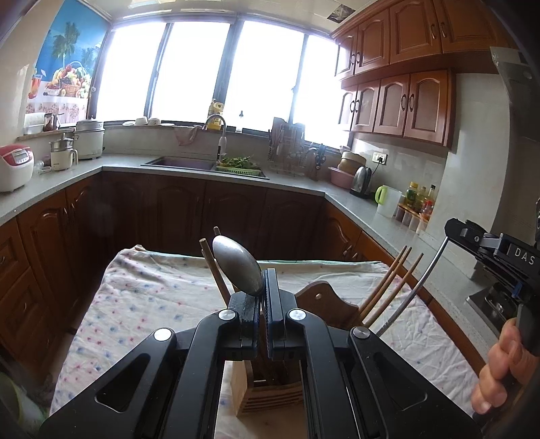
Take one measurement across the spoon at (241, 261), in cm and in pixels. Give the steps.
Physical size ~ 1.5 cm
Edge pixels: (226, 275), (251, 254)
Apparent size = sqrt((251 - 226)**2 + (275 - 254)**2) = 33 px
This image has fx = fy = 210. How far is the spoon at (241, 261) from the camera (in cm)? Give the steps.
Distance = focal length * physical size / apparent size = 210 * 1.5 / 33 = 9.5 cm
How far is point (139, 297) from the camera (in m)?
0.32
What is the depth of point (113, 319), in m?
0.26
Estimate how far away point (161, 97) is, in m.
1.50
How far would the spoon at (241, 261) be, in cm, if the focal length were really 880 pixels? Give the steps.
Distance = focal length * physical size / apparent size = 880 * 1.5 / 33 = 40.0 cm
